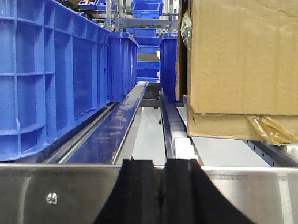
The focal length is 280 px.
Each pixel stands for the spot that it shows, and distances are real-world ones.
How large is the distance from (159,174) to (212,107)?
0.944 feet

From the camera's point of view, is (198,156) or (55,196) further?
(198,156)

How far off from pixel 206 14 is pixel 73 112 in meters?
0.221

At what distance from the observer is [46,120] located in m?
0.318

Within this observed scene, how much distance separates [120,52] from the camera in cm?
68.4

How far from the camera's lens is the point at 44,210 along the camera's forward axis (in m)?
0.233

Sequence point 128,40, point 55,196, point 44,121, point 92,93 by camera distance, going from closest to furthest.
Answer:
point 55,196
point 44,121
point 92,93
point 128,40

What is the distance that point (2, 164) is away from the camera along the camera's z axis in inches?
8.37

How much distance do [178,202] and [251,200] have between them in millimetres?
177

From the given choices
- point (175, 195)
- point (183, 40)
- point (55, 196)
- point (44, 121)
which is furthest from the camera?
point (183, 40)

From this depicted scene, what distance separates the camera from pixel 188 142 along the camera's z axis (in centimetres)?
35.5

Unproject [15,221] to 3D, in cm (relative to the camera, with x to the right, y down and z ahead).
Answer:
(-10.4, 8.5, 23.1)

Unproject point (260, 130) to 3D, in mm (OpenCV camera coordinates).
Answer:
(147, 24, 374)

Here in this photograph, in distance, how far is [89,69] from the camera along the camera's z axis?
50.0 centimetres

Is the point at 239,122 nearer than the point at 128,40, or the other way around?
the point at 239,122

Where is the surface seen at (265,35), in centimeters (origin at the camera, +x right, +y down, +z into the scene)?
(14.8, -9.7, 35.6)

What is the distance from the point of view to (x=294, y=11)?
1.141 feet

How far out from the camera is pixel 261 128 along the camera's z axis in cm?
37.4

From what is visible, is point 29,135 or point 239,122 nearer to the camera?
point 29,135

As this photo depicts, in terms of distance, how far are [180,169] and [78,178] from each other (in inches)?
5.98

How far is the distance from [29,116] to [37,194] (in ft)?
0.289

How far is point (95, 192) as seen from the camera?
23.5 centimetres

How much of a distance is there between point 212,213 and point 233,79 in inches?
12.33
